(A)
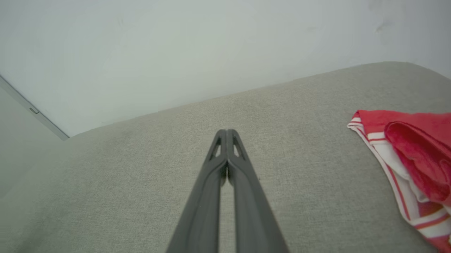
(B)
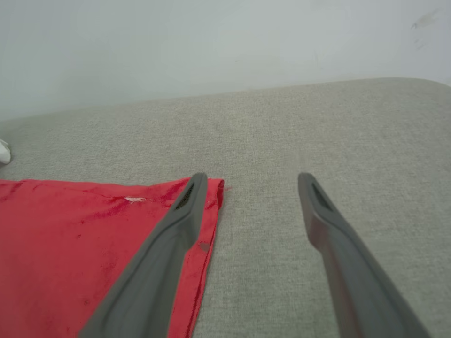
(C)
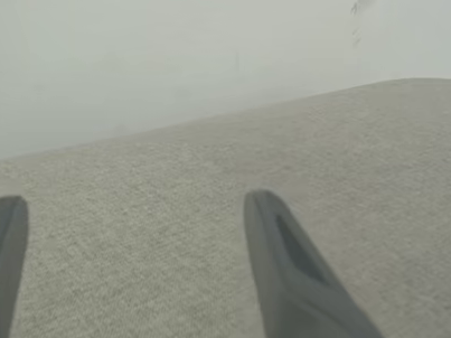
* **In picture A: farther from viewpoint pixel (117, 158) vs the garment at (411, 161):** pixel (117, 158)
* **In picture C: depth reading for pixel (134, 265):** 21 cm
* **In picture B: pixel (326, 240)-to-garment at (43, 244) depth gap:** 13 cm
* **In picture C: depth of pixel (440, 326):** 21 cm
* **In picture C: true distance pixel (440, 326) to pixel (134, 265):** 11 cm
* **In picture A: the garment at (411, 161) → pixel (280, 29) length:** 46 cm
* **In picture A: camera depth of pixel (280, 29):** 50 cm
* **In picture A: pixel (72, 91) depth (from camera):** 72 cm
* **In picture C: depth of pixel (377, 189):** 30 cm
